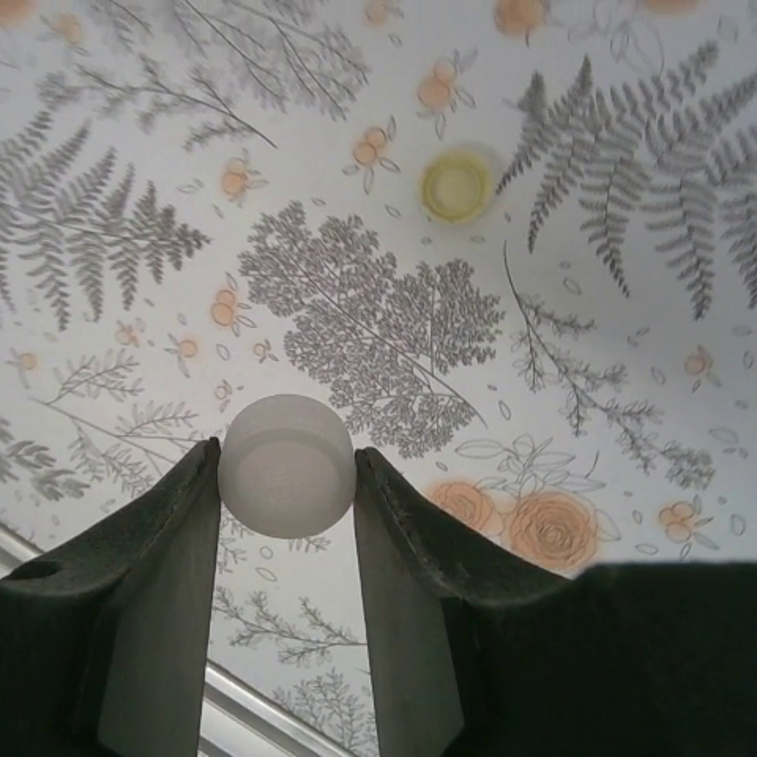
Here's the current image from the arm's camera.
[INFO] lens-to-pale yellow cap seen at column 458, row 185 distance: 26.4 cm
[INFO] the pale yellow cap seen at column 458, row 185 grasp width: 2.9 cm
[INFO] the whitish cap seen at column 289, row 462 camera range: 13.6 cm
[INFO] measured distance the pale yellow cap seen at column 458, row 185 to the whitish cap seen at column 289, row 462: 17.7 cm
